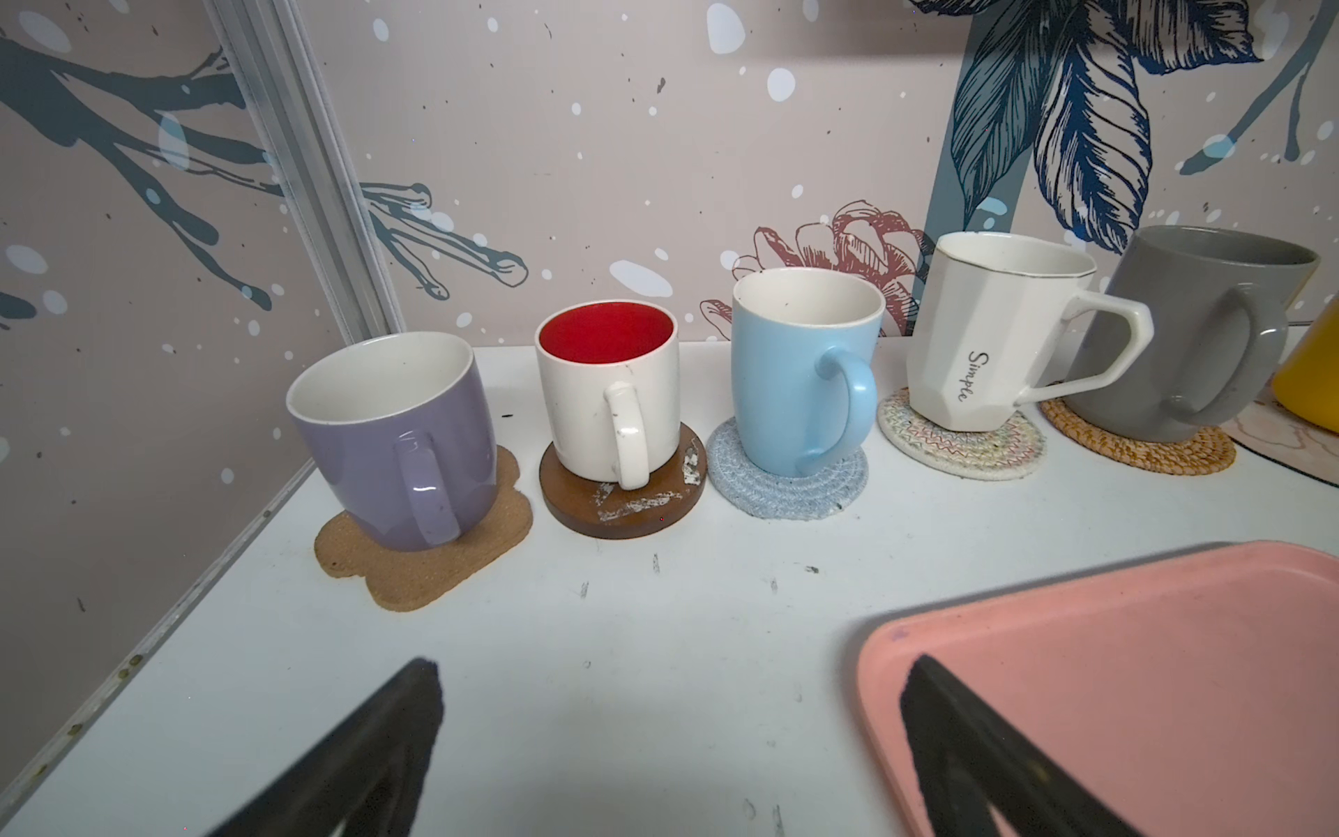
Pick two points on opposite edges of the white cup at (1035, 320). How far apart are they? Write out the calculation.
Actual size ≈ 10.3 cm
Edge pixels: (1015, 409), (1053, 242)
Apparent size = √((1053 − 1015)² + (409 − 242)²) = 171 px
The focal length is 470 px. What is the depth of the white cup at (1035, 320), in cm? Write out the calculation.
Depth = focal length × actual size ÷ apparent size = 470 × 10.3 ÷ 171 = 28.3 cm
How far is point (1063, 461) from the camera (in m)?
0.315
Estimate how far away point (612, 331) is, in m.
0.310
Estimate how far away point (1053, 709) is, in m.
0.192
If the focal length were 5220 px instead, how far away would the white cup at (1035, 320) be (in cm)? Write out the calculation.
Depth = focal length × actual size ÷ apparent size = 5220 × 10.3 ÷ 171 = 314.4 cm
